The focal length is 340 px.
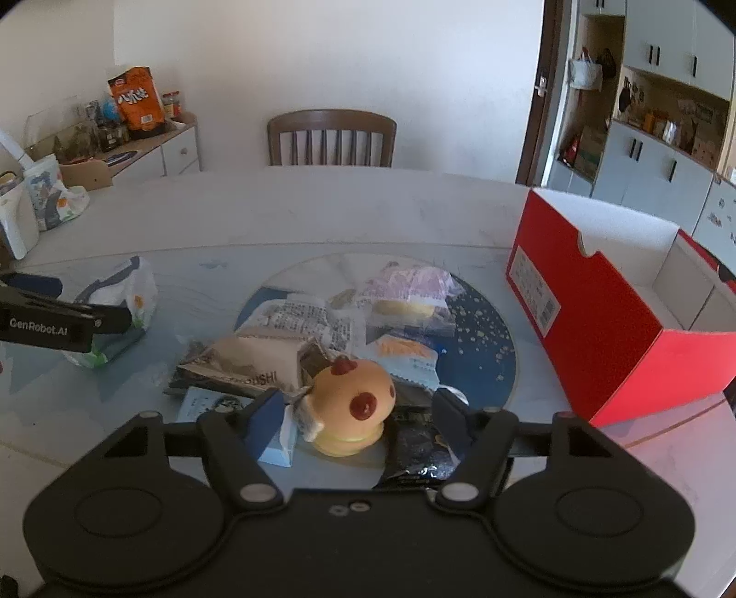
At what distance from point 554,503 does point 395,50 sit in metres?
1.287

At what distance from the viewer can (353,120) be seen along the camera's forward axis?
3.443ft

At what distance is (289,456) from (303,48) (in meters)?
1.222

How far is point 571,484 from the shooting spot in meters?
0.053

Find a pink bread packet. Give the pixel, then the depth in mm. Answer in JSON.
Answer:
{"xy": [410, 290], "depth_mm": 260}

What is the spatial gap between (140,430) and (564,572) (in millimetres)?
96

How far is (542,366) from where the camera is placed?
0.265 m

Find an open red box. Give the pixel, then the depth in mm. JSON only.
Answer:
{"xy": [603, 318], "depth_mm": 200}

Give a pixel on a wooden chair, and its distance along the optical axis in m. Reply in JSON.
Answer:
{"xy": [331, 120], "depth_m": 1.049}

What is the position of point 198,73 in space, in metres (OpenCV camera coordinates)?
(-0.573, -0.856, 0.894)

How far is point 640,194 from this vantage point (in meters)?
1.565

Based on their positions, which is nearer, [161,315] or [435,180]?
[161,315]

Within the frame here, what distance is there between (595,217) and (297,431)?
37.1cm

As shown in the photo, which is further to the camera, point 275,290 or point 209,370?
point 275,290

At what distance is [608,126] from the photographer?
5.573 ft

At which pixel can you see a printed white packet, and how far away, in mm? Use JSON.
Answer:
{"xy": [308, 318], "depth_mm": 269}

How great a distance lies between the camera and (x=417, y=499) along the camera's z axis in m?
0.056

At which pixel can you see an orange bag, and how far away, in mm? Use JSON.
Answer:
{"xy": [138, 99], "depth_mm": 750}

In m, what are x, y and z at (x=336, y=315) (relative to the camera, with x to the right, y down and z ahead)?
(-0.020, 0.000, 0.281)

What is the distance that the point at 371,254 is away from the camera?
378 mm

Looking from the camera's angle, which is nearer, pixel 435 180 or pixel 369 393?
pixel 369 393

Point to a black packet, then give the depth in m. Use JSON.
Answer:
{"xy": [419, 446], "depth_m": 0.174}

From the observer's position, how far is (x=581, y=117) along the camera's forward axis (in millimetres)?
2079
